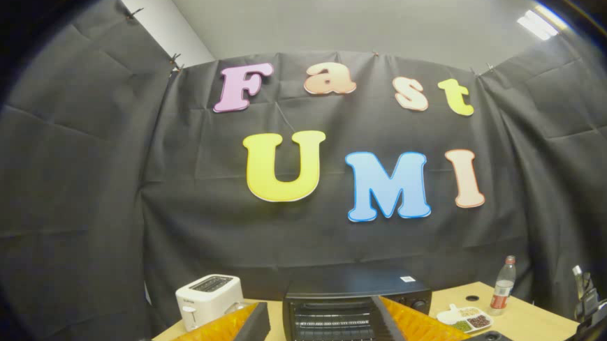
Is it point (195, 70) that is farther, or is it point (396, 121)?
point (195, 70)

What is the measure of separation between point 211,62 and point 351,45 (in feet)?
4.734

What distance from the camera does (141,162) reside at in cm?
81.3

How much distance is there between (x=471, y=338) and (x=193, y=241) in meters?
0.960

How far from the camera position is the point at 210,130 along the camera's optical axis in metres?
0.984

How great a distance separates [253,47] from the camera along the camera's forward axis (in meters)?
2.011

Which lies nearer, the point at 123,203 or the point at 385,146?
the point at 123,203

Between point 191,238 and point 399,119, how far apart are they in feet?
3.626

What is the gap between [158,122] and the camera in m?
0.953

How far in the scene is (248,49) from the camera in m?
2.032

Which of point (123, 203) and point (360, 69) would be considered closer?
point (123, 203)

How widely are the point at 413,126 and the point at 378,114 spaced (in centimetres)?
18.2

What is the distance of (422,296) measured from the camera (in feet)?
1.254

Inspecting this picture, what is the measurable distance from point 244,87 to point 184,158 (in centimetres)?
51.6

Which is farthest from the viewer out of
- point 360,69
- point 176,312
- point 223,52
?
point 223,52

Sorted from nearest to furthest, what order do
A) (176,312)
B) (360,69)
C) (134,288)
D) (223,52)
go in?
(134,288)
(176,312)
(360,69)
(223,52)

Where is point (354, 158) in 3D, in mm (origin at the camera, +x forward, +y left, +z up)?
(907, -210, 59)

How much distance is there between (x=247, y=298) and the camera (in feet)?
2.475

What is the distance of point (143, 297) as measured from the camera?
604 mm

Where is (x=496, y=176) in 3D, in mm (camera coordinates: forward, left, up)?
(826, -985, 13)

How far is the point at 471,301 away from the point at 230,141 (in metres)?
1.244

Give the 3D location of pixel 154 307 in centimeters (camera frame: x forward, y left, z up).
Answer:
(67.8, 72.1, -68.5)

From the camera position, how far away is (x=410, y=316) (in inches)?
3.60
